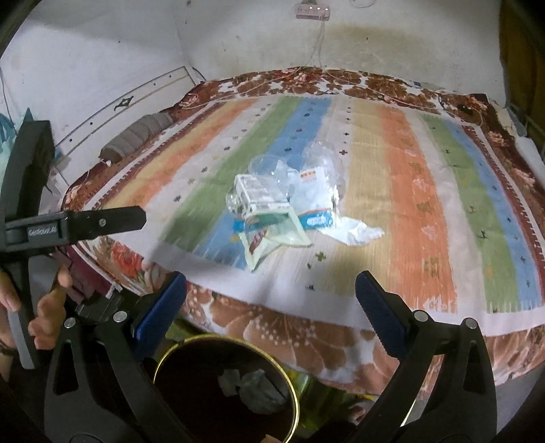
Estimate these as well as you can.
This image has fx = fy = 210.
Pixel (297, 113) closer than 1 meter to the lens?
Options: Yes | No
Yes
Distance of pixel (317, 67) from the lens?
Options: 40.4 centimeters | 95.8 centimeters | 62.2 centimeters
95.8 centimeters
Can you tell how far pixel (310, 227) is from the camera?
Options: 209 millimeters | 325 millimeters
325 millimeters
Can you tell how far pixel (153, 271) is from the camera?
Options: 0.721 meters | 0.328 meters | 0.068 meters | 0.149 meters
0.328 meters
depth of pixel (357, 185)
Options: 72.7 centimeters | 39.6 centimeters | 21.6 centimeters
39.6 centimeters
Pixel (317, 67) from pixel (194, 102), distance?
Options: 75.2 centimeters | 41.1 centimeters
75.2 centimeters
